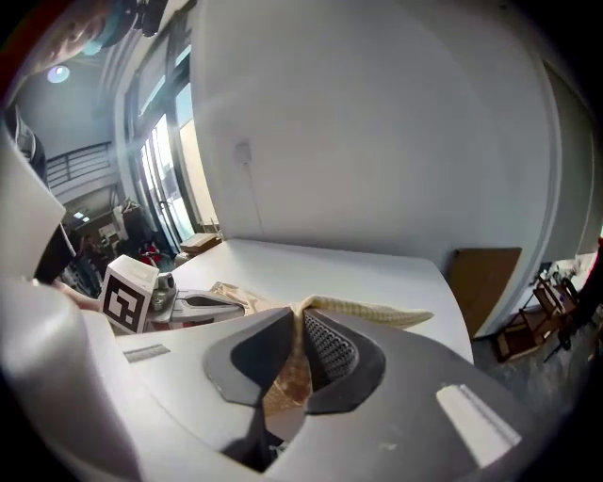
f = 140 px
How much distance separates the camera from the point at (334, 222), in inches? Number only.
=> 26.3
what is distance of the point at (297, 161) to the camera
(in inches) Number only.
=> 24.2
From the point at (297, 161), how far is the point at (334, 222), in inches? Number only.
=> 13.4
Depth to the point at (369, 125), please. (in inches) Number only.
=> 17.4
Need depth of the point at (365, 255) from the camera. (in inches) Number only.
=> 21.3
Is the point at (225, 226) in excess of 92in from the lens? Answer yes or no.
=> No
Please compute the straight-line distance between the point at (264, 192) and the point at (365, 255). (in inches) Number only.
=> 23.5
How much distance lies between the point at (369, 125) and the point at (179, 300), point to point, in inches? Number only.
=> 29.7
